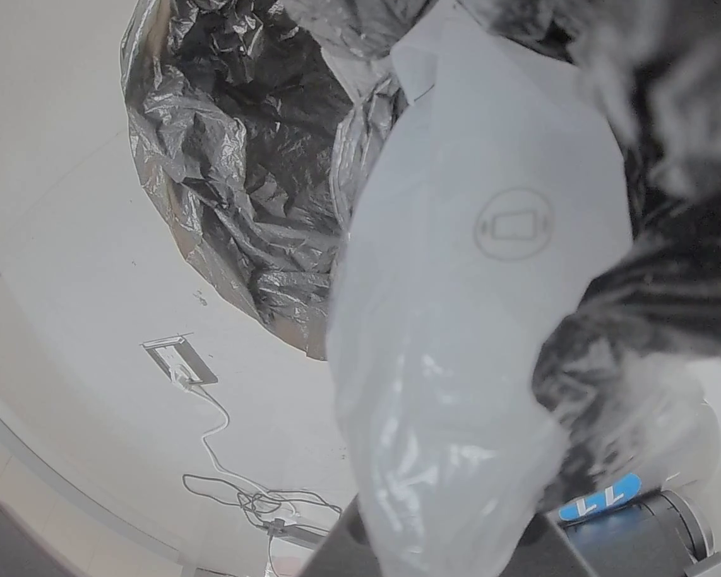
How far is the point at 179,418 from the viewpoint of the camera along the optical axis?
2.387 feet

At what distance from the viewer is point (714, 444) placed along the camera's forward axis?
247 mm

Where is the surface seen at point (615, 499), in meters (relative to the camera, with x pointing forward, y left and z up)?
(0.262, -0.268, -0.252)

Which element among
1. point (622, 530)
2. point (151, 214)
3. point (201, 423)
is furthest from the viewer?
point (201, 423)

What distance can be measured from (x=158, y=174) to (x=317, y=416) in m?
0.59

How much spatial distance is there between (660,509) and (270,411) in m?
0.65

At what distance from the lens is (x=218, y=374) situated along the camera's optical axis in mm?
604

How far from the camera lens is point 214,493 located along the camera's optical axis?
98.6cm

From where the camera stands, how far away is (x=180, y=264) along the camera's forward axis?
1.531 feet

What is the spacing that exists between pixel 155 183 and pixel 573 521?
1.561 feet

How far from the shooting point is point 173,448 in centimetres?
83.9

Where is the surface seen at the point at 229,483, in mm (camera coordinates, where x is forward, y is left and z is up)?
(913, 413, -580)

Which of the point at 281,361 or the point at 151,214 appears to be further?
the point at 281,361

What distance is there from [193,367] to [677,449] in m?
0.76

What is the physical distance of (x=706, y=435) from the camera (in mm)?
245

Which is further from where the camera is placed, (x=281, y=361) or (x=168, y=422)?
(x=168, y=422)

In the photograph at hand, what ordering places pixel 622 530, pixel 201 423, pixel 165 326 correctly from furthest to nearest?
pixel 201 423, pixel 165 326, pixel 622 530

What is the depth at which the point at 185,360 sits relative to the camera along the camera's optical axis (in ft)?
1.95

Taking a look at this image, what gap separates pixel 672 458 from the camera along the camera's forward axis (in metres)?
0.25

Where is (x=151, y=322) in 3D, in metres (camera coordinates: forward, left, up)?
(0.553, 0.371, -0.065)

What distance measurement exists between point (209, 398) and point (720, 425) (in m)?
0.86

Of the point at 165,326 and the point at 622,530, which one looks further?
the point at 165,326

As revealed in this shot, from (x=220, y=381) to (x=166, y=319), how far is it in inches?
6.06
